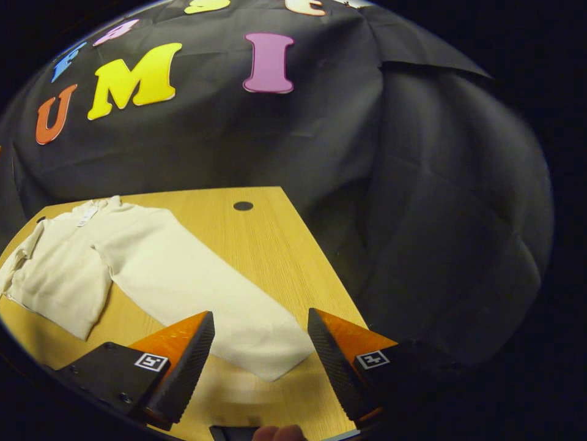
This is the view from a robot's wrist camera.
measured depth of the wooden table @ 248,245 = 0.363 meters
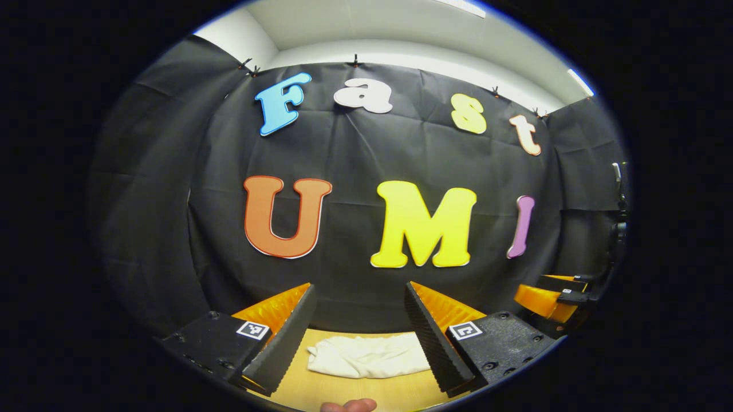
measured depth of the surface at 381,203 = 0.522 meters
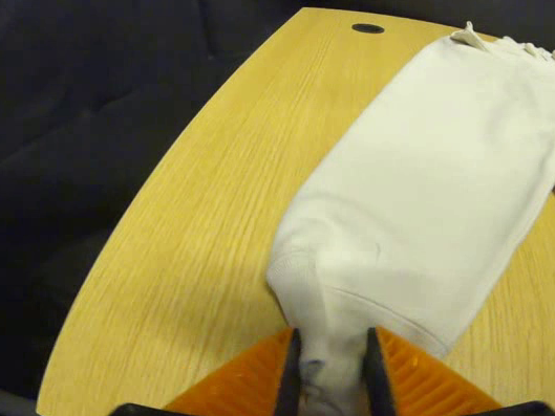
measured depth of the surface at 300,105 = 0.294 meters
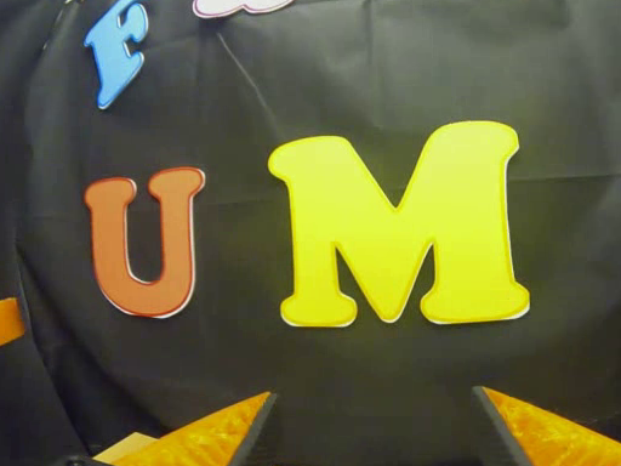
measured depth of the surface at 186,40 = 0.637 meters
